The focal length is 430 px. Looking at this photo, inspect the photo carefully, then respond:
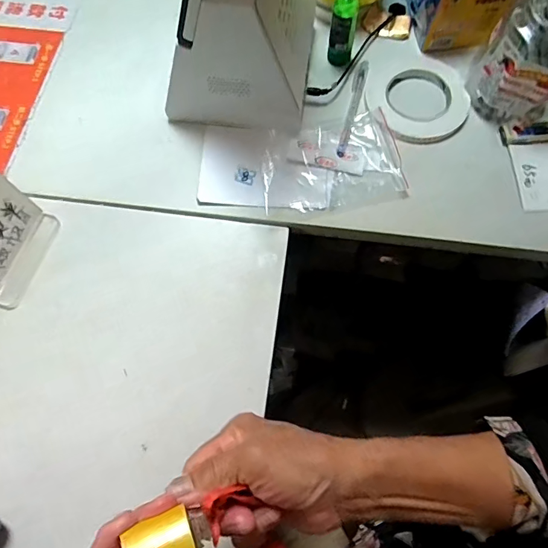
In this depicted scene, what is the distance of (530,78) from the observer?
0.462m

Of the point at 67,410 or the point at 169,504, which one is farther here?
the point at 67,410

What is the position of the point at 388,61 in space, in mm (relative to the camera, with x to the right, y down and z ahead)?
(148, -274, 555)

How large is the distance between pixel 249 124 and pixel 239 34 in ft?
0.381

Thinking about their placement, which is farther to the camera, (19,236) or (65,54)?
(65,54)

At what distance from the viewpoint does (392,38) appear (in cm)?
57.9

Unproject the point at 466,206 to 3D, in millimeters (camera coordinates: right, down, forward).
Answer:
(229, -81, 511)

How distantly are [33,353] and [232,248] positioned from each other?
22.8 centimetres

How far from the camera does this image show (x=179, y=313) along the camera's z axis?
1.507ft

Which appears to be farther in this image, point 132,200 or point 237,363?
point 132,200

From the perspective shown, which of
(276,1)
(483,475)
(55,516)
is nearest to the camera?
(483,475)

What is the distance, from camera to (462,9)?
1.707 ft

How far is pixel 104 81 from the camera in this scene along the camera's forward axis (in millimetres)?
553

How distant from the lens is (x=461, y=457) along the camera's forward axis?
272 mm

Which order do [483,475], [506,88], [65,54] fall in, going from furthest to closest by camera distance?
[65,54] → [506,88] → [483,475]

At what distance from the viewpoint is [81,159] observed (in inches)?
20.33

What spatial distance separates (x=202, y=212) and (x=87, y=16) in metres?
0.351

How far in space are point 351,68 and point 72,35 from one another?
0.379 metres

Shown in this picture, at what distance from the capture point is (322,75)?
0.563m

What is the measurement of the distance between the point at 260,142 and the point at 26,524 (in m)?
0.446

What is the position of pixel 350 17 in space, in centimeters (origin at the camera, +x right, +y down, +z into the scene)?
(9.0, -29.9, 50.1)

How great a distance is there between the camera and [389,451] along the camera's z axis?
263 mm

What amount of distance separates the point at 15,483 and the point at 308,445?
303 mm
